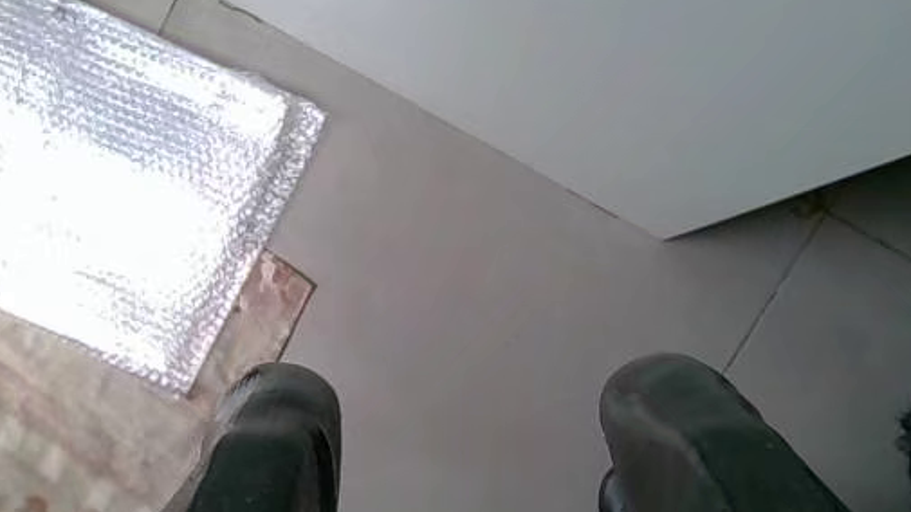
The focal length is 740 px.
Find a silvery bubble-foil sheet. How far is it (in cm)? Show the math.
Location: (100, 188)
Edge pixels: (31, 322), (161, 40)
Size in pixels = sqrt((161 - 31)^2 + (322 - 40)^2) = 311 px
Physical size: about 29.0 cm
Distance from the camera = focal length * physical size / size in pixels = 740 * 29.0 / 311 = 69.0 cm
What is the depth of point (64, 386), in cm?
70.3
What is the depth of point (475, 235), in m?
0.66
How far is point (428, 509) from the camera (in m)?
0.68
